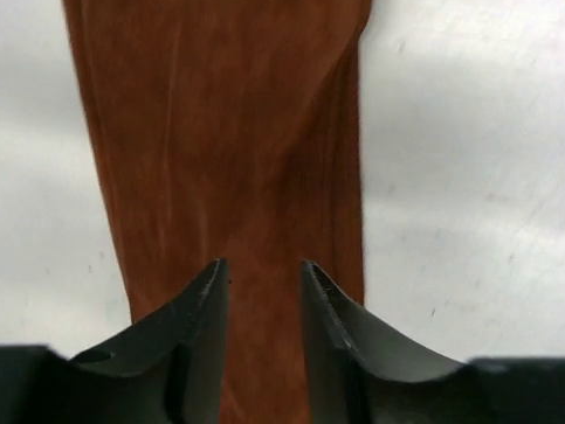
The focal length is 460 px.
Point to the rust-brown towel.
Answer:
(222, 127)

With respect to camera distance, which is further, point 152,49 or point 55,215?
point 55,215

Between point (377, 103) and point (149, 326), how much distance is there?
0.538 feet

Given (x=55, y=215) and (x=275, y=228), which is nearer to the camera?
(x=275, y=228)

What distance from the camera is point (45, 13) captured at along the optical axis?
0.252 meters

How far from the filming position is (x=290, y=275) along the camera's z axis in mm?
242

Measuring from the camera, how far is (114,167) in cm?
26.0

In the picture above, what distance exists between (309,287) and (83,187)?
8.25 inches

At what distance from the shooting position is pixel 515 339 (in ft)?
0.761

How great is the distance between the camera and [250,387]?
26.1 cm

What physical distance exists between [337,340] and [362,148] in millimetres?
156

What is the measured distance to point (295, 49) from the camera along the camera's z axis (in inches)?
8.15

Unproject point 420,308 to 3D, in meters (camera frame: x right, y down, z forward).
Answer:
(0.072, 0.051, 0.241)

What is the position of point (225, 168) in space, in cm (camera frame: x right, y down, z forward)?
(-2.9, -2.2, 23.1)

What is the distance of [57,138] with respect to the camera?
0.275m

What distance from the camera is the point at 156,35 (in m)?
0.224

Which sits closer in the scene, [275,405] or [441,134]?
[441,134]

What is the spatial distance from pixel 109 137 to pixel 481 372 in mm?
254
